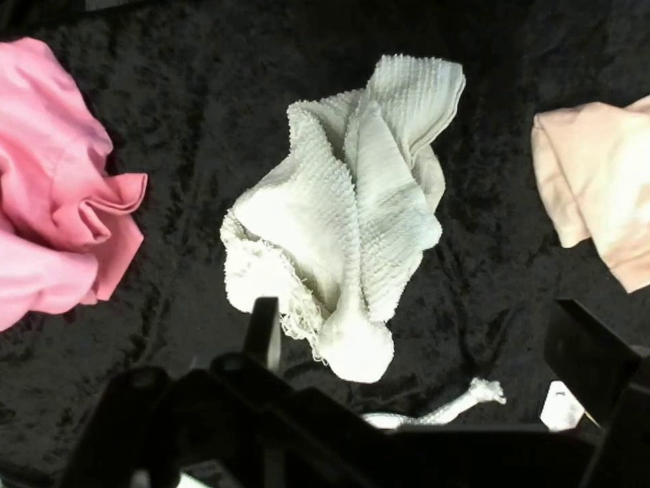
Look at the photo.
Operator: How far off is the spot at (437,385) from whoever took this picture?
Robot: It's about 443 mm away.
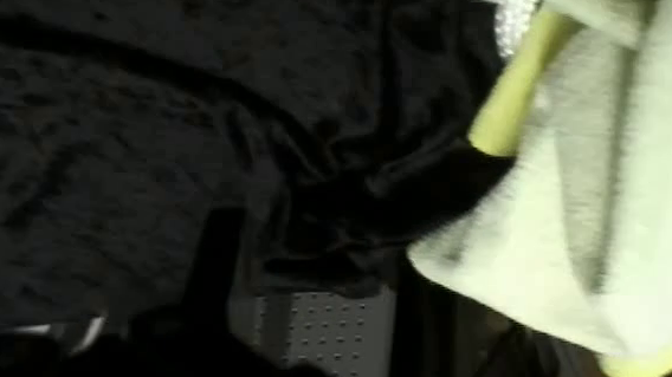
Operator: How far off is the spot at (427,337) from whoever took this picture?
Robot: It's about 361 mm away.
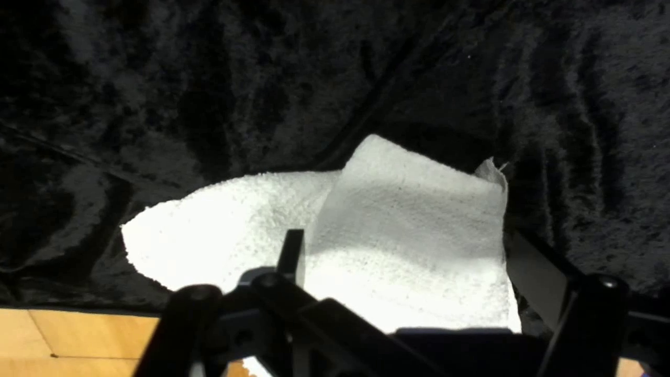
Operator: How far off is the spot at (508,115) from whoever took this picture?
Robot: It's about 183 mm away.
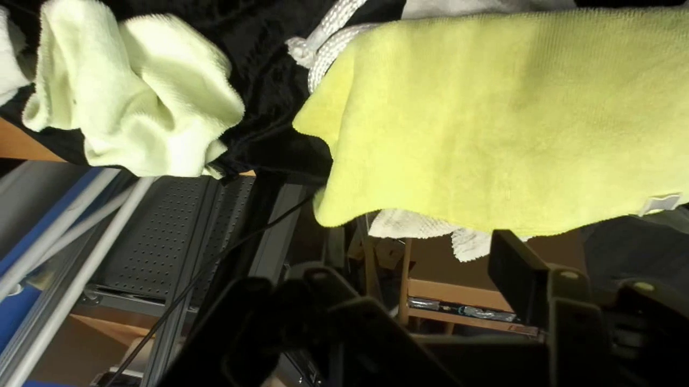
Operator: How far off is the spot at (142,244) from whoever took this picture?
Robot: It's about 1115 mm away.
